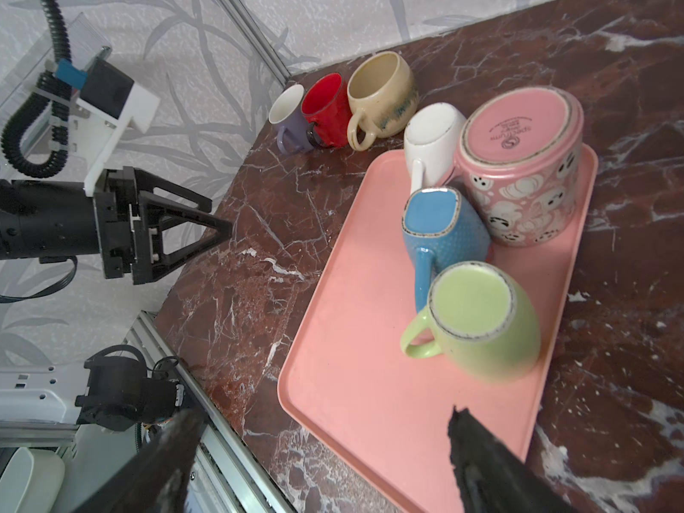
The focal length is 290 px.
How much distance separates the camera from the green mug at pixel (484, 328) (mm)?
Depth: 205 millimeters.
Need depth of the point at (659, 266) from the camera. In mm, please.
Its depth is about 260 millimeters.
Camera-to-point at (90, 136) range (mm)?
That's 207 millimeters.
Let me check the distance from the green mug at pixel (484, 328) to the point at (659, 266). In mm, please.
Straight line: 178 millimeters.
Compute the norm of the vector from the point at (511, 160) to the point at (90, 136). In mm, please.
The distance is about 322 millimeters.
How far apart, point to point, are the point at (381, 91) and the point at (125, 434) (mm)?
Close to 727 millimeters.
